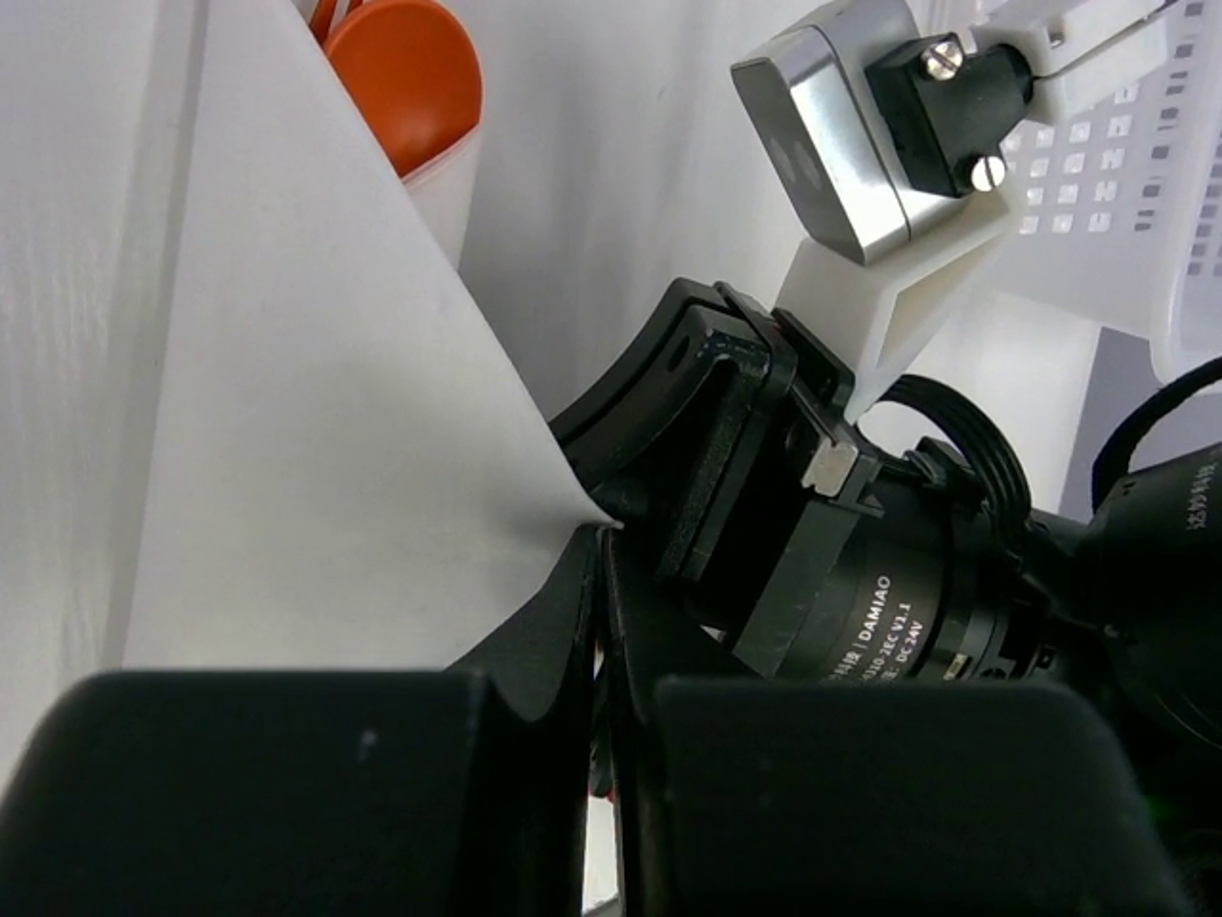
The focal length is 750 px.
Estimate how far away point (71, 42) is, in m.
0.136
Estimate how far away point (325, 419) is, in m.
0.177
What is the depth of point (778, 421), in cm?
13.3
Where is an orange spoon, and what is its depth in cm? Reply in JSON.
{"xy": [405, 62], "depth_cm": 16.7}
